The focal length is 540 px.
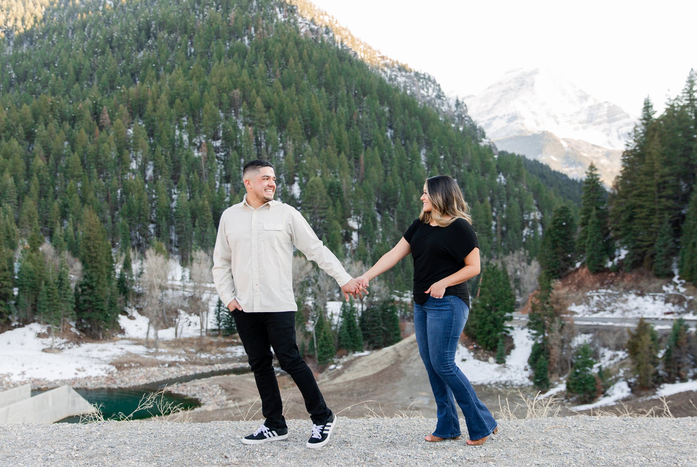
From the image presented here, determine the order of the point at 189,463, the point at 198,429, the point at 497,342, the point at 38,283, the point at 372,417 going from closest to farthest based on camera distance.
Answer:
the point at 189,463 → the point at 198,429 → the point at 372,417 → the point at 497,342 → the point at 38,283

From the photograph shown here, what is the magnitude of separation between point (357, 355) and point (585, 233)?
78.5ft

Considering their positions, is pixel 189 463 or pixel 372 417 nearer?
pixel 189 463

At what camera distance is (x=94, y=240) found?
58.5m

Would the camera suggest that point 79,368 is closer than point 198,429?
No

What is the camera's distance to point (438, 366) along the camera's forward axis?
447cm

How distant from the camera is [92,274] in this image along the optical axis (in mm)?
51940

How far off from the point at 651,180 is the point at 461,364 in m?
23.4

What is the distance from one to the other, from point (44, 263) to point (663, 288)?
53.5 m

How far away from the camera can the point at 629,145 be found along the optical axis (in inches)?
2030

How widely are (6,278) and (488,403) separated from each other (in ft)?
137

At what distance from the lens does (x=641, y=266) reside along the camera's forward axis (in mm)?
44197

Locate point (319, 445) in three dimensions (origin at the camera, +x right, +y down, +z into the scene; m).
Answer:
(-0.25, 1.79, 4.55)

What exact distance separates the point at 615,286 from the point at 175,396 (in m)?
34.4

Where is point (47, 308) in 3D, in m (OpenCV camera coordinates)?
(-25.41, 6.30, 45.57)

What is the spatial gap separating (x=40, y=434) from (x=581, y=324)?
122 feet

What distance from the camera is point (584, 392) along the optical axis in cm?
2866

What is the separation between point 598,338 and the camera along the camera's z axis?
1370 inches

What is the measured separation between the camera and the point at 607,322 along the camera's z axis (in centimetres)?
3711

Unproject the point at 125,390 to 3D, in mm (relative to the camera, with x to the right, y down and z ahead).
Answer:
(-14641, 10295, 35494)

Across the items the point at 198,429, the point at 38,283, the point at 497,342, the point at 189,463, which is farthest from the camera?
the point at 38,283

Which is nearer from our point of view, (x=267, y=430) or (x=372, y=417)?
(x=267, y=430)

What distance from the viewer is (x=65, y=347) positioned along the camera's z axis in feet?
148
